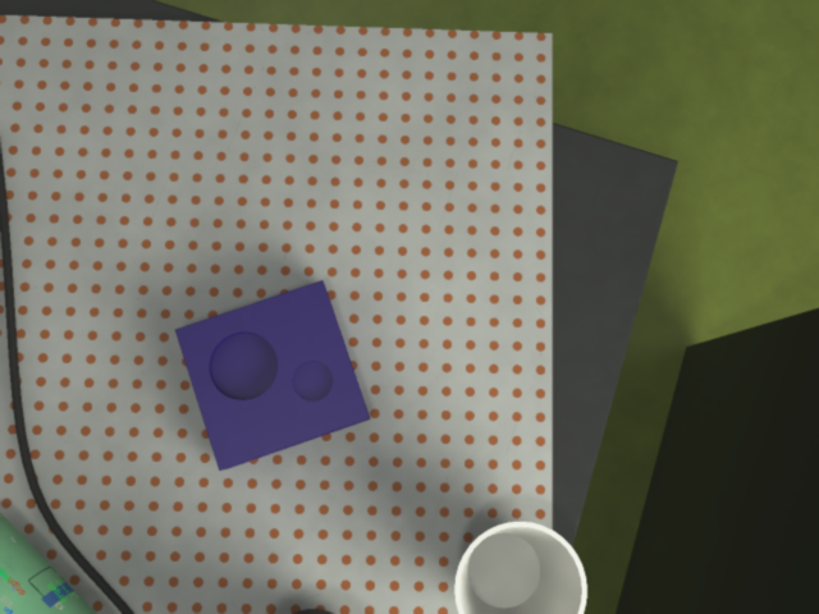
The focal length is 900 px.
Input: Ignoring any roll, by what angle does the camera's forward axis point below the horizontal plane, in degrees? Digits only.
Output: 82
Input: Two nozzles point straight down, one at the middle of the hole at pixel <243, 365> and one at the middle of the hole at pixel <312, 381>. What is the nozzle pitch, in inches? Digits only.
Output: 2.0
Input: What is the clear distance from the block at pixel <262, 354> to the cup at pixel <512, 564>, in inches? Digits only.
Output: 4.3
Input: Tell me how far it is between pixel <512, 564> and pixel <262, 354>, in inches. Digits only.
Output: 9.2
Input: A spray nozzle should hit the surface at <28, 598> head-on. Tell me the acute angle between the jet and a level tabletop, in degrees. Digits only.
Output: 52
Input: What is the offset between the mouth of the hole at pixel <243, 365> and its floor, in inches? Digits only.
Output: 0.4
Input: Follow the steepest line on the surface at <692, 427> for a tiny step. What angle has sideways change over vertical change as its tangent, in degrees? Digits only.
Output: 0
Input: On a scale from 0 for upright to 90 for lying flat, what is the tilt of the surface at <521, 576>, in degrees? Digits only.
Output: 90
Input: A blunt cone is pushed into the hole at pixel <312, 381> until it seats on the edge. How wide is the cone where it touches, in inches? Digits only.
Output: 1.1
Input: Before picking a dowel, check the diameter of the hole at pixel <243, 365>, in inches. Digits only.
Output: 1.9
